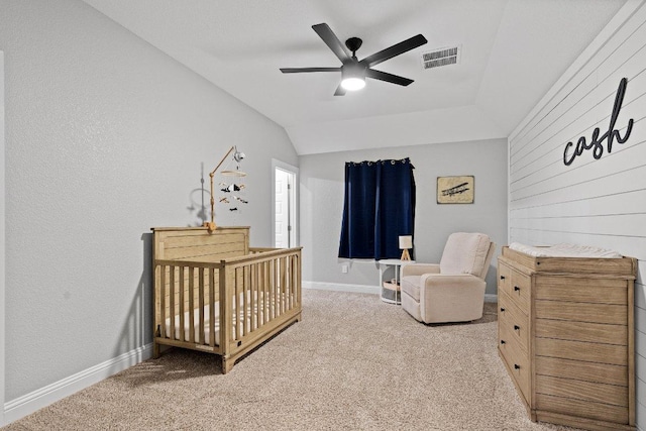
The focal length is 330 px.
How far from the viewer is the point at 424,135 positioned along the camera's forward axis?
4500 mm

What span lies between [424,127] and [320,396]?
3550mm

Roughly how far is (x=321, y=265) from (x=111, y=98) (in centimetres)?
357

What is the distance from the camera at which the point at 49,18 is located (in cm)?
195

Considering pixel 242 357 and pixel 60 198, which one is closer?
pixel 60 198

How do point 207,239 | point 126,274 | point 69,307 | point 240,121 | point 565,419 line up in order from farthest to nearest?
point 240,121
point 207,239
point 126,274
point 69,307
point 565,419

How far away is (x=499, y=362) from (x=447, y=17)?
2.49 meters

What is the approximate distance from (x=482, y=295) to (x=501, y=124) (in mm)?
2058

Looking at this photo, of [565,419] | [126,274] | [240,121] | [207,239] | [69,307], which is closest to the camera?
[565,419]

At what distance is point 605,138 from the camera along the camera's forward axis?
1.91 m

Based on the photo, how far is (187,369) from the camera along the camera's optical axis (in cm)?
237

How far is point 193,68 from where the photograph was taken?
2.98 metres

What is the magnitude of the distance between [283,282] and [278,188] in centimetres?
236

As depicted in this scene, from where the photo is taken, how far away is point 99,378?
7.22ft

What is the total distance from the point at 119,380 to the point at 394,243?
137 inches

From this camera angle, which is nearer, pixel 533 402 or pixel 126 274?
pixel 533 402

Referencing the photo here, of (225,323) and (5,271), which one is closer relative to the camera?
(5,271)

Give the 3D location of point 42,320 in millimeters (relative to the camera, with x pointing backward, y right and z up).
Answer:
(-1904, -1617, -606)

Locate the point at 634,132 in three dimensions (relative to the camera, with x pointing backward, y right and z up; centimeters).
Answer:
(-164, 155, 41)

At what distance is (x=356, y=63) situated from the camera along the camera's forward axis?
238 centimetres

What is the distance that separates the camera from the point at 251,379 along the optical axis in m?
2.22

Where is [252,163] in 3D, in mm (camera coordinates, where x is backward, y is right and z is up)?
(-3990, -849, 635)

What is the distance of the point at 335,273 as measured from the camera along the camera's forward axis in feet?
16.6
